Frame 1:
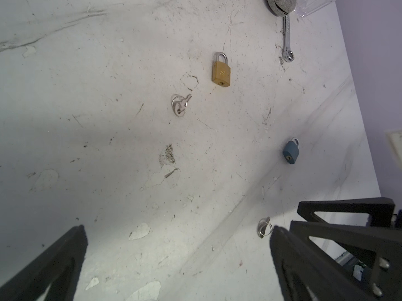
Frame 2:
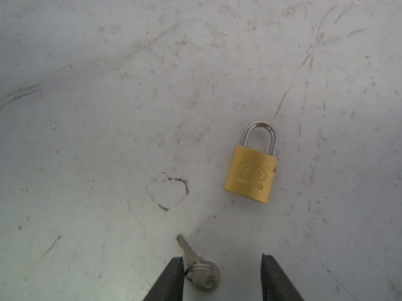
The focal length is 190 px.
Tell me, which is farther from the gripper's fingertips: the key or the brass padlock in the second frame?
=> the brass padlock
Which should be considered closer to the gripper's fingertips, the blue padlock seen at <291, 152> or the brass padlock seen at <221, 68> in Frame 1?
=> the brass padlock
